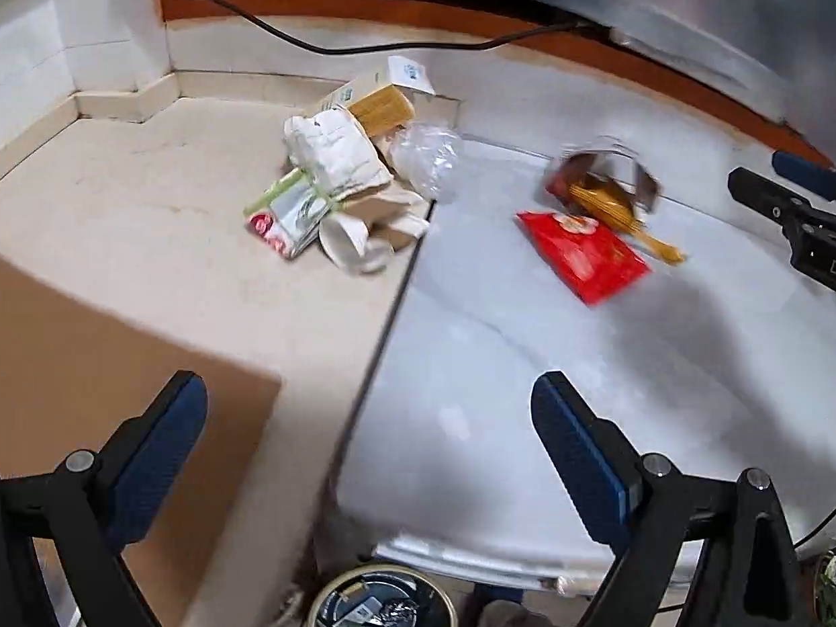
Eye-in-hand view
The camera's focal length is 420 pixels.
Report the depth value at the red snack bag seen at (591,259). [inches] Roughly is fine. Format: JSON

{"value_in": 12}

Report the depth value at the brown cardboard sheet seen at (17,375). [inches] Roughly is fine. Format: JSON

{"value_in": 8}

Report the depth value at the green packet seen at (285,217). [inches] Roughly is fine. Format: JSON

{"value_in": 12}

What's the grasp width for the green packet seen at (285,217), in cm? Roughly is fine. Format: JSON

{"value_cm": 6}

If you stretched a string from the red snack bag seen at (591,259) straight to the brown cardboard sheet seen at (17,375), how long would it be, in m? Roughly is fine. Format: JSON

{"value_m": 0.44}

